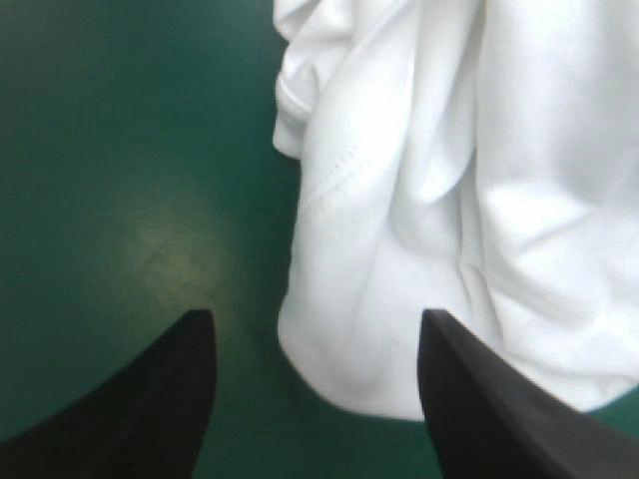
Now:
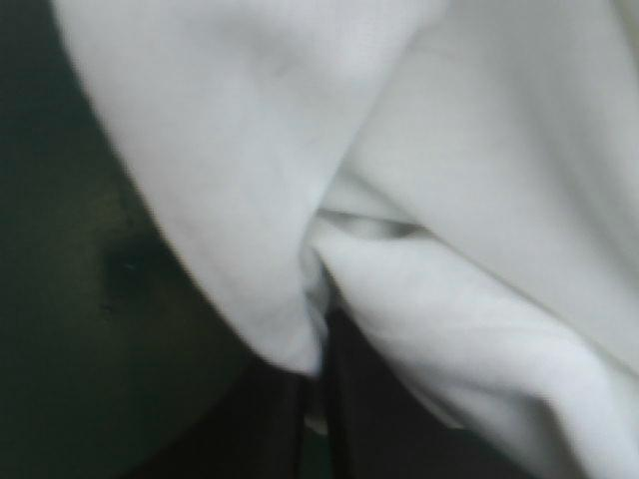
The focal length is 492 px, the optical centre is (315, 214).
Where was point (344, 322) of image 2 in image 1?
on the gripper
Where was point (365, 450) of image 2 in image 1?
on the gripper
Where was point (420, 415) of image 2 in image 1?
on the gripper
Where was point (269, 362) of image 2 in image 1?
on the gripper
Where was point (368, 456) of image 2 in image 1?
on the gripper
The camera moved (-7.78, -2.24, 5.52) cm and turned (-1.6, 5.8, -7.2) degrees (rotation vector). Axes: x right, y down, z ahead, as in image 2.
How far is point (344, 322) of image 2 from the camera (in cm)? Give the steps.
Match in image 1: it moves with the camera, so can't triangulate
Depth ≈ 10.7 cm
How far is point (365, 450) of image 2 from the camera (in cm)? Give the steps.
Match in image 1: it moves with the camera, so can't triangulate
Depth ≈ 6.4 cm
